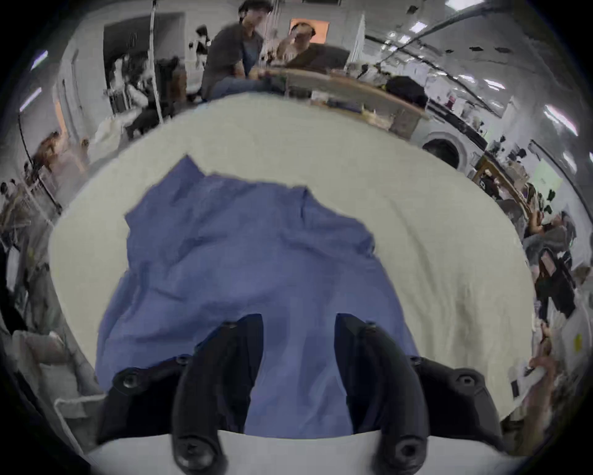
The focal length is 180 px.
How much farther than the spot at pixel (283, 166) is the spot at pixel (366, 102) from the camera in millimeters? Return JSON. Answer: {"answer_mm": 495}
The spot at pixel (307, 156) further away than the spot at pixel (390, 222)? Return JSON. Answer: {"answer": true}
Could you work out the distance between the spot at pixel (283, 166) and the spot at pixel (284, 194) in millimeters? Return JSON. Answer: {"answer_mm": 92}
